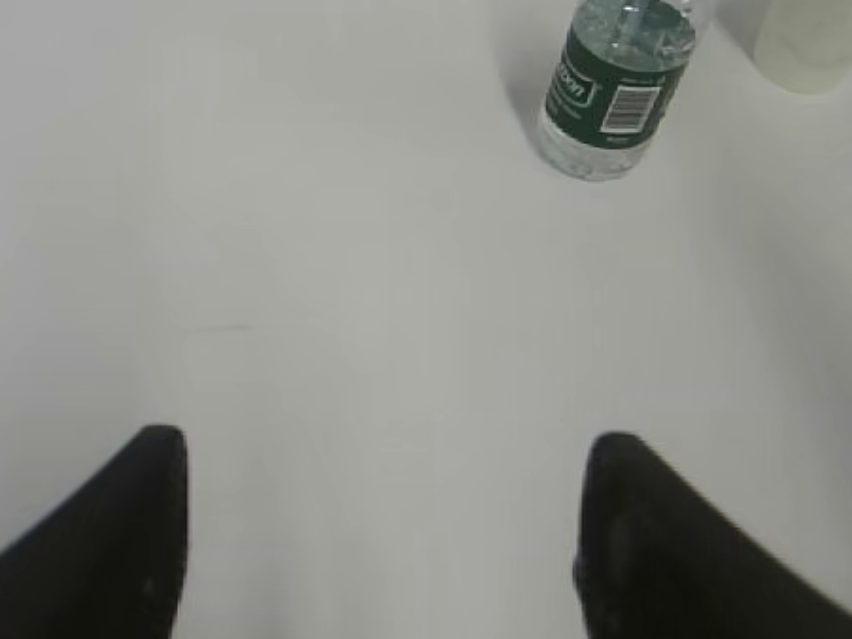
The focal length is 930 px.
To face the bottle seen at (x=628, y=33) head-on, the hand should translate 10.1 centimeters to the right and 0.9 centimeters up.
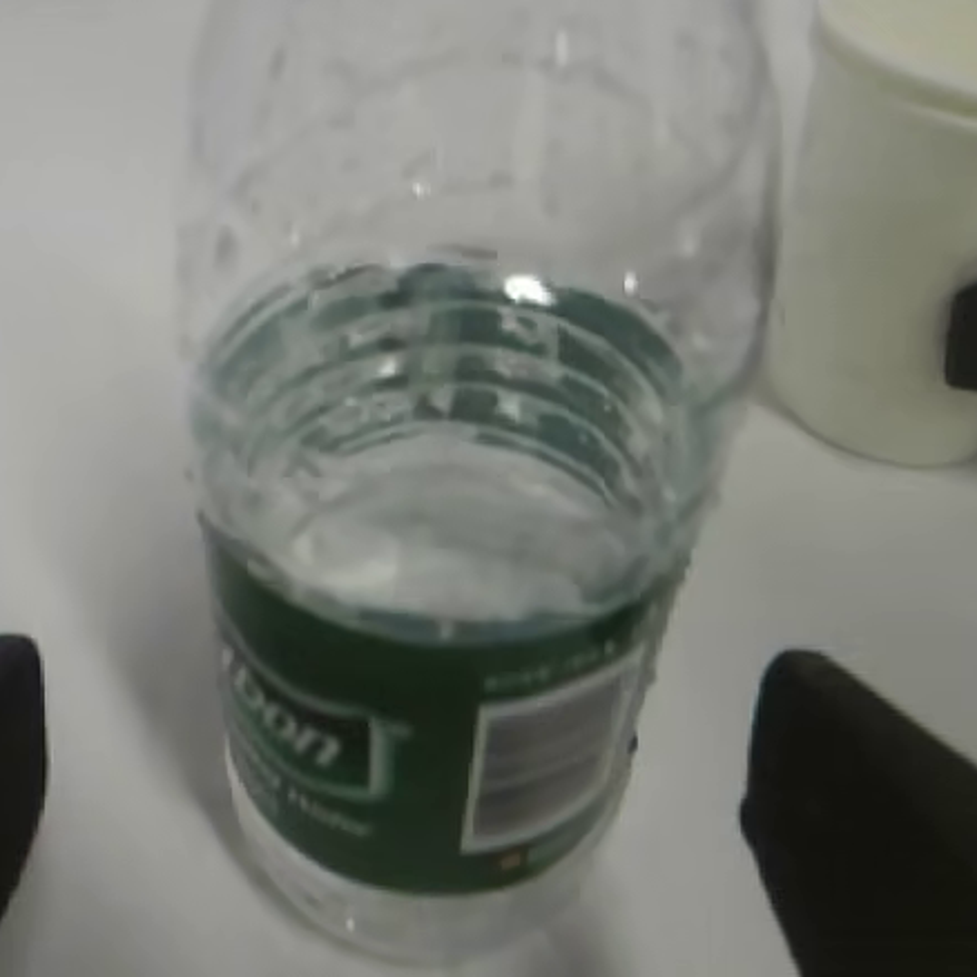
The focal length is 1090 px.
To face the cup seen at (x=926, y=199) head-on, the hand should translate 9.1 centimeters to the right and 3.7 centimeters up.
